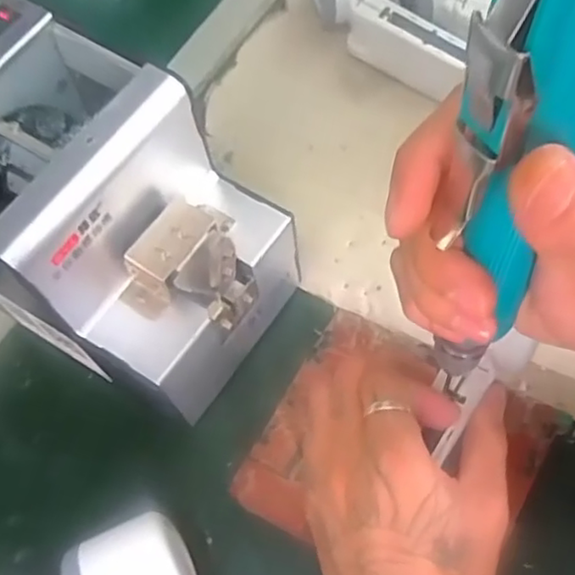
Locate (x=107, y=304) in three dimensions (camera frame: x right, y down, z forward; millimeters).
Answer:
(-93, 13, 348)

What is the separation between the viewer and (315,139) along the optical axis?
482mm

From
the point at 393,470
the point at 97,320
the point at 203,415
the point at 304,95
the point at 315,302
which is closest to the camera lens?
the point at 393,470

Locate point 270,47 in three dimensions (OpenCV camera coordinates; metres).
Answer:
(-0.009, -0.178, 0.534)

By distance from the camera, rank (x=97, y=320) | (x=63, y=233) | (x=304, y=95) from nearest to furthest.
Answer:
(x=63, y=233)
(x=97, y=320)
(x=304, y=95)

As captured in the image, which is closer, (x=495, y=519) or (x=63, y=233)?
(x=495, y=519)

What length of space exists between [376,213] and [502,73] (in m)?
0.294

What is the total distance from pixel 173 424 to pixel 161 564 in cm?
9.0

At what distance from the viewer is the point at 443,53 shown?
0.466 m

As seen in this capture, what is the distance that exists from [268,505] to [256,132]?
282 millimetres

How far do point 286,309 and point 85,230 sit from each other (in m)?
0.149

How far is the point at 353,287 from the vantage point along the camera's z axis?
431mm

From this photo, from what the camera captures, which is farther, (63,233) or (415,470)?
(63,233)

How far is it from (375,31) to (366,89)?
1.48 inches

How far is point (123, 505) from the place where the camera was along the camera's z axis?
367 millimetres

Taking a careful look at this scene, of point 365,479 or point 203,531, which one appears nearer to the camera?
point 365,479

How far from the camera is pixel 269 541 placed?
14.06 inches

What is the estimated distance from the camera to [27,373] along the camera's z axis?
414mm

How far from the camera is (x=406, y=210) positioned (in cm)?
20.3

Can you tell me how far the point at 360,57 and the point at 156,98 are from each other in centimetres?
23.6

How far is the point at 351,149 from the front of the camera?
0.474 meters

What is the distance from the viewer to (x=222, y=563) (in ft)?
1.150

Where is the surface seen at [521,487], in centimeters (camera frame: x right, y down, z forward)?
(12.5, 10.7, 31.3)
